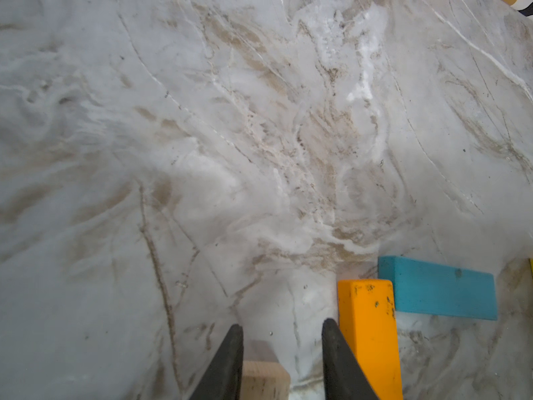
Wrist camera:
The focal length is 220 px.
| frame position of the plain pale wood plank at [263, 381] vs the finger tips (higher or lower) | Lower. |
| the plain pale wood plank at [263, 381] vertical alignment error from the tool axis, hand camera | Down 0.025 m. |
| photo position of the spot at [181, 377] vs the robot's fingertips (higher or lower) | Lower. |
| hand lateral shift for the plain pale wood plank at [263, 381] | Left 0.005 m. |
